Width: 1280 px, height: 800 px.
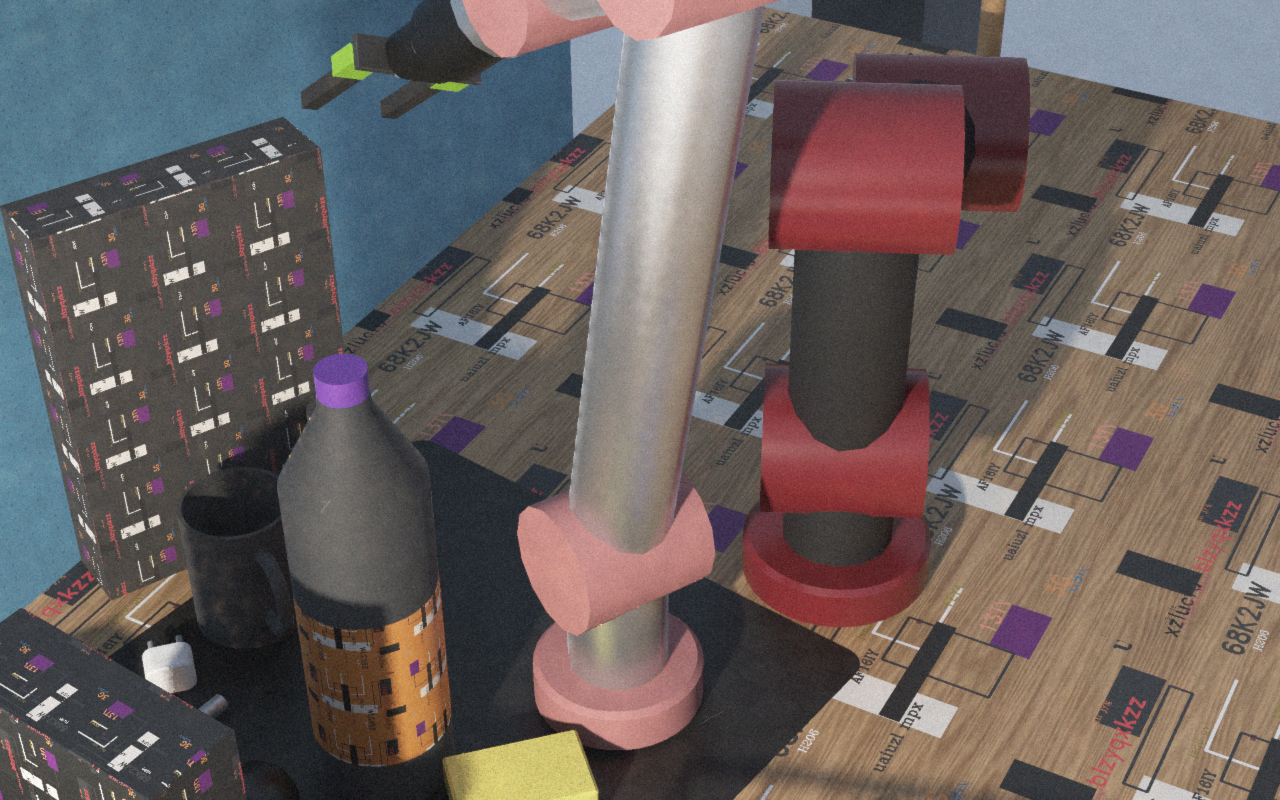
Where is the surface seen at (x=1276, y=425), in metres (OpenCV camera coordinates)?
(0.501, 0.020, 1.582)

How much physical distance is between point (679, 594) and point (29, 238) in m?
0.505

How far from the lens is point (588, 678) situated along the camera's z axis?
130.6cm

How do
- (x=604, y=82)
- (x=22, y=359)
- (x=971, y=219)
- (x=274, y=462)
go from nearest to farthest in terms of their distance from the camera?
(x=274, y=462) → (x=22, y=359) → (x=971, y=219) → (x=604, y=82)

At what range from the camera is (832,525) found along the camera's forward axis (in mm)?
1377

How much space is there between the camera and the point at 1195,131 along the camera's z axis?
1.963 m

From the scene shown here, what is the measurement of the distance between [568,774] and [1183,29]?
2742 mm

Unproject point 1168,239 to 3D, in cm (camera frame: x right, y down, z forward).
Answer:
(47.5, -14.4, 180.4)

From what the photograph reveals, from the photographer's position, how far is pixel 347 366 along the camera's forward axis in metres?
1.121

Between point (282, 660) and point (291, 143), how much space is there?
0.352 metres

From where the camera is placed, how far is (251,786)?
1211 millimetres

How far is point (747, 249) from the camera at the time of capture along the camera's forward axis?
1797mm

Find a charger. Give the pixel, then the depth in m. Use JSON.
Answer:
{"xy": [170, 666], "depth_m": 1.340}

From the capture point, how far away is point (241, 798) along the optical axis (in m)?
1.032

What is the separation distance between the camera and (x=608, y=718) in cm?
128.7

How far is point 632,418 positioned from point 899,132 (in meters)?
0.225

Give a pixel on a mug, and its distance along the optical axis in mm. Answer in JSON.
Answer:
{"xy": [240, 566], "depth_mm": 1344}

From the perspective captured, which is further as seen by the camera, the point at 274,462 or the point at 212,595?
the point at 274,462

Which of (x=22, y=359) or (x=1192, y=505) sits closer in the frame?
(x=1192, y=505)
